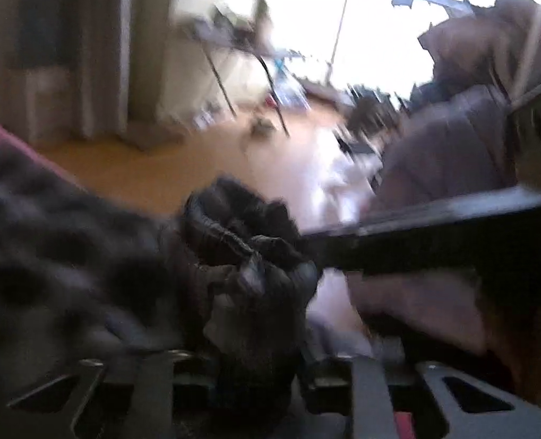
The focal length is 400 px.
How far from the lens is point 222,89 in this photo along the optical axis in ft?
7.101

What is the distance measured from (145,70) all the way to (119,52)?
307 millimetres

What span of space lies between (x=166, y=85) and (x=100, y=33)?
1.619 ft

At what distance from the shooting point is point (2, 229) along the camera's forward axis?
0.260m

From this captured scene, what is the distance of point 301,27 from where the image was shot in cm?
264.9

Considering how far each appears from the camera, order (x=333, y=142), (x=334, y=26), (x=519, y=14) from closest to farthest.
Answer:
(x=519, y=14), (x=333, y=142), (x=334, y=26)

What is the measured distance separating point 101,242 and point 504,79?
4.451 ft

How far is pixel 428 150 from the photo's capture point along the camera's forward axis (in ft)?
2.118

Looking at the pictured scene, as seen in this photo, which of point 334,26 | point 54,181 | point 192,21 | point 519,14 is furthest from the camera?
point 334,26

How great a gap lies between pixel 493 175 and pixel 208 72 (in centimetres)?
181.1

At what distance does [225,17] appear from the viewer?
1868mm

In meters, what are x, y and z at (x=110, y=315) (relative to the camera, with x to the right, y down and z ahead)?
(-0.094, 0.056, 0.216)

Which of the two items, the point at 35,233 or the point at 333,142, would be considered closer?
the point at 35,233

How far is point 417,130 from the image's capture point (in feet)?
2.198

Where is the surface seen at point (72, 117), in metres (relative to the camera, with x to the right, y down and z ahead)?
(-0.912, -0.487, 1.641)

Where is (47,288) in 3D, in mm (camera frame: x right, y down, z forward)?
(-142, 42, 221)

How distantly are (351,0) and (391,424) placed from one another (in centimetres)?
312.3

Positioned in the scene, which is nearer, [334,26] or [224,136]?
[224,136]

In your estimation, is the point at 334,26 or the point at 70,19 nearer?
the point at 70,19

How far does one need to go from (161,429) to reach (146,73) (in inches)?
79.33

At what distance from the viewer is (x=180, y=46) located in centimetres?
183.5

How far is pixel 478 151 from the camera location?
604mm

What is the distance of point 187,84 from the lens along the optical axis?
6.581ft
